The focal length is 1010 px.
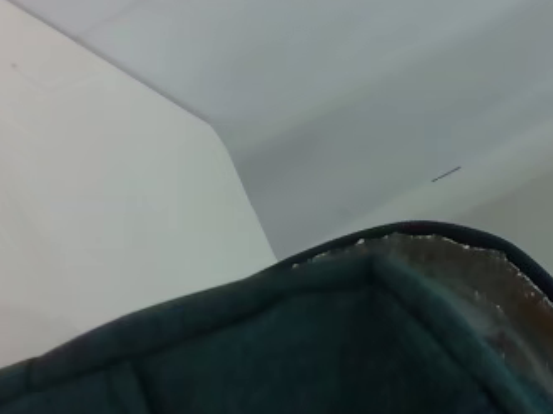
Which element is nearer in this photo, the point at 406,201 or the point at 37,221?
the point at 37,221

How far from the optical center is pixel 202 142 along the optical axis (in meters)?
0.777

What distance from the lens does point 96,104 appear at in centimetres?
60.0

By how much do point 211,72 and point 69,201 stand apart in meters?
0.243

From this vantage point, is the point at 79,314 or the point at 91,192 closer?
the point at 79,314

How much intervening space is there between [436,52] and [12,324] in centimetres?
53.1

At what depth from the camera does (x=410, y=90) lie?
89.8cm

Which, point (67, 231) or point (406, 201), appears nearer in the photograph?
point (67, 231)

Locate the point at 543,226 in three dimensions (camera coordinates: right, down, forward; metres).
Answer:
(0.375, 0.026, 1.406)

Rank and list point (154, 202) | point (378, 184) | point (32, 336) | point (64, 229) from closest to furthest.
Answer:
point (32, 336)
point (64, 229)
point (154, 202)
point (378, 184)

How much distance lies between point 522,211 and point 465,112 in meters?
0.443

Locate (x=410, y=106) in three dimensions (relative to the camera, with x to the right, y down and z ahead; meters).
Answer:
(0.122, -0.093, 0.930)

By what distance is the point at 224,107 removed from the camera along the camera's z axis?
0.782 metres

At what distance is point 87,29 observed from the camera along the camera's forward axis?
23.83 inches

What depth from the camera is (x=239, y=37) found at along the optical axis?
0.685 metres

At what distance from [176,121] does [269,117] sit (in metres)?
0.120

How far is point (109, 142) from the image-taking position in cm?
58.7

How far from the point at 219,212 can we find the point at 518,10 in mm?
300

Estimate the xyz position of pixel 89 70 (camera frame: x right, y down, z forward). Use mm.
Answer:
(-108, -79, 614)

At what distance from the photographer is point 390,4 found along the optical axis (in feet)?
2.370

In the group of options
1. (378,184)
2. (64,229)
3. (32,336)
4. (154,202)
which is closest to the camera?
(32,336)

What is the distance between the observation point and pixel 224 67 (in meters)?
0.719

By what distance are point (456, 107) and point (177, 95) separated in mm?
350
